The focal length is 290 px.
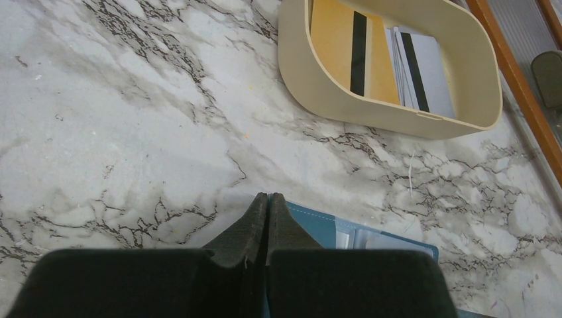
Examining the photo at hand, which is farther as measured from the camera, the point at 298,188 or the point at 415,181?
the point at 415,181

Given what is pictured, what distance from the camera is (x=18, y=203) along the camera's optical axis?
0.12 meters

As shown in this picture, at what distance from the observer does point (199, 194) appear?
0.503ft

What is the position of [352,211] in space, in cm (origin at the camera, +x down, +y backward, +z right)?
(3.4, -19.8, 4.7)

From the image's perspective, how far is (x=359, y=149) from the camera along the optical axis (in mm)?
210

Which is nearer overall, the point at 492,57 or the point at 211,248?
the point at 211,248

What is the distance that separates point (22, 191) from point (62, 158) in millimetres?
19

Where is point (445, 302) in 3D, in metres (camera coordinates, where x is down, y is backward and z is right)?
(0.015, -0.031, 0.018)

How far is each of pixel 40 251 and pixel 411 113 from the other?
8.17 inches

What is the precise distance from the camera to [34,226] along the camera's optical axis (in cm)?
12.0

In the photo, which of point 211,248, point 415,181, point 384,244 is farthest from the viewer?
point 415,181

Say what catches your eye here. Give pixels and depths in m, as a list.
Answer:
- yellow striped card (335, 53): 0.204 m

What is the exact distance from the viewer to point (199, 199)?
0.15 meters

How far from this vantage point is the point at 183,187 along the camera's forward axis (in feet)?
0.49

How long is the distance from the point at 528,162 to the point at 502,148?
5.3 cm

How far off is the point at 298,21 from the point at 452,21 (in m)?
0.17

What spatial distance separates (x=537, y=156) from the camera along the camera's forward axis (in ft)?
1.11

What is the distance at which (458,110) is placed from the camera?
10.11 inches
